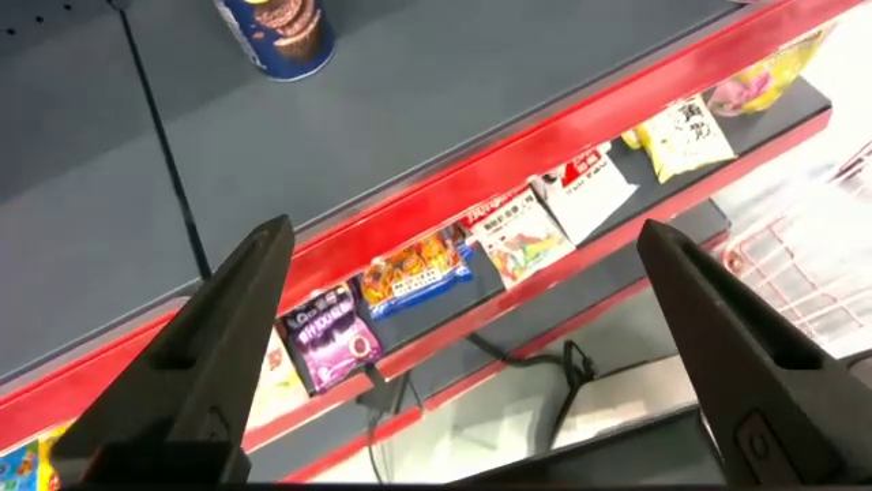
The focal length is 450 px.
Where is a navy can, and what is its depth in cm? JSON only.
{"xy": [279, 27], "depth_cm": 28.6}
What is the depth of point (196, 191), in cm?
30.6
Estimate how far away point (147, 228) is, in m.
0.300
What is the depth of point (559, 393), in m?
1.082
